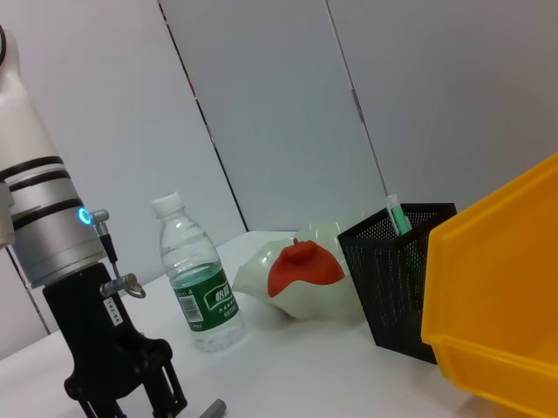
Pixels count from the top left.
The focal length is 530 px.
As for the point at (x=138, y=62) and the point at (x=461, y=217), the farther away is the point at (x=138, y=62).
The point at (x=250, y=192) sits one hundred one centimetres from the camera.
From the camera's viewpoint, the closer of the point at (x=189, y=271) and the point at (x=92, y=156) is the point at (x=189, y=271).
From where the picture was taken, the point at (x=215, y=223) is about one hundred four centimetres away.
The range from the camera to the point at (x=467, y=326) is thirty-six centimetres.
